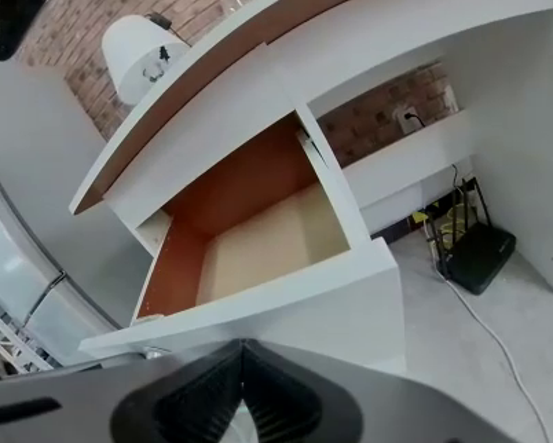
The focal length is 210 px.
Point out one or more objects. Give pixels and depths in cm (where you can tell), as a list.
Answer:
- drawer (267, 238): 34.5 cm
- black box (482, 255)

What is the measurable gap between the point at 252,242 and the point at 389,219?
71.2cm

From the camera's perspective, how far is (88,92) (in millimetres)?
634

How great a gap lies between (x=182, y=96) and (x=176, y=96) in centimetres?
1.0

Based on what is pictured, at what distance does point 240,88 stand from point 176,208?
25.9cm

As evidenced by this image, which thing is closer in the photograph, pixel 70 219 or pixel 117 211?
pixel 117 211

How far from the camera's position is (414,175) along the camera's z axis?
64.7 cm

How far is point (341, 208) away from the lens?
0.171 m

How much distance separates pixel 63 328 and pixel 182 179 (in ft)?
1.851

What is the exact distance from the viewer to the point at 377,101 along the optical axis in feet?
2.335

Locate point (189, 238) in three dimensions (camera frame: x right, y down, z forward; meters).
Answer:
(-0.174, 0.034, 0.392)

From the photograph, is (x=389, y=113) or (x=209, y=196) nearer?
(x=209, y=196)

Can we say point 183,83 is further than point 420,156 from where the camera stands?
No

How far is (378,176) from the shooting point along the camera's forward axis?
655 millimetres

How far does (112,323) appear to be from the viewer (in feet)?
1.273

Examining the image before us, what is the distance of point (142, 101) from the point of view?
16.0 cm

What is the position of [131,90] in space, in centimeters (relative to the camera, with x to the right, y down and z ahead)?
(-35.9, -35.0, 41.3)

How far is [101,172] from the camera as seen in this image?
0.199m
